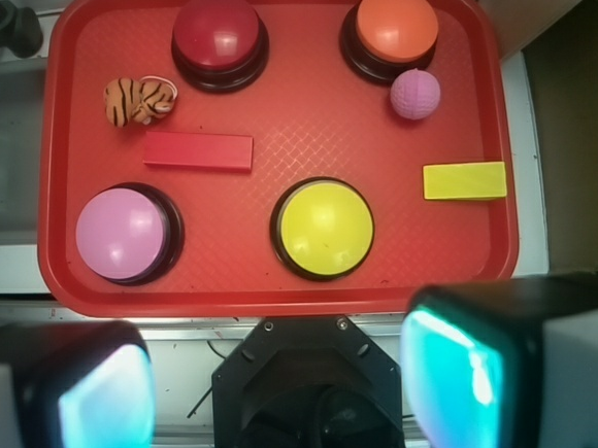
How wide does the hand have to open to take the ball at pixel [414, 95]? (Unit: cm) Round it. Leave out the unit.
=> 4
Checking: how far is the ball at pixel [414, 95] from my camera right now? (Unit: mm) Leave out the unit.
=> 278
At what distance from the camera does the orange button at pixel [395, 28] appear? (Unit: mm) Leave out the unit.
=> 279
